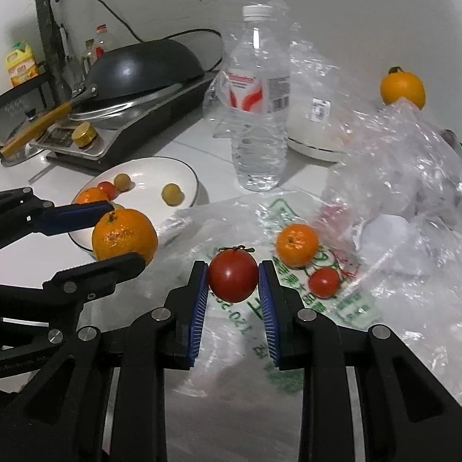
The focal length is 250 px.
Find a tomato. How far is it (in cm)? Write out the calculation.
Location: (232, 276)
Opposite edges: (215, 255), (250, 294)
Size in pixels = √((250 − 215)² + (294 − 255)²) = 52 px
True size ≈ 2.6 cm
Distance from the camera = focal length × true size / size in pixels = 250 × 2.6 / 52 = 12.5 cm
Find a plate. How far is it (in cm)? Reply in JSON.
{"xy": [150, 174], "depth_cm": 34.6}
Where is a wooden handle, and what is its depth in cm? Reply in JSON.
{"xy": [38, 127], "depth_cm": 36.3}
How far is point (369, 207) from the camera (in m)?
0.207
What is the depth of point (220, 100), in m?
0.396
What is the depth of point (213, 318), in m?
0.199
